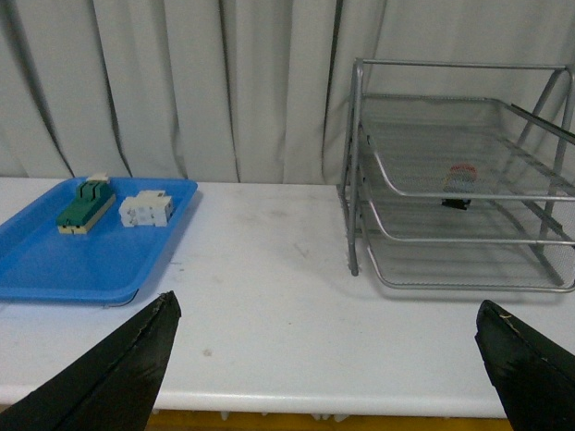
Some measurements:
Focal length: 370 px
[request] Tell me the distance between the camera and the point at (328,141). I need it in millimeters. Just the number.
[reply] 696
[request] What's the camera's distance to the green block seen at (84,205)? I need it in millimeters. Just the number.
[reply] 617
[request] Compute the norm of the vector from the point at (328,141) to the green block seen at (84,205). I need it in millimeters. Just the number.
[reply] 443
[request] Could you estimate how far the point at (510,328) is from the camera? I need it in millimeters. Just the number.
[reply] 85
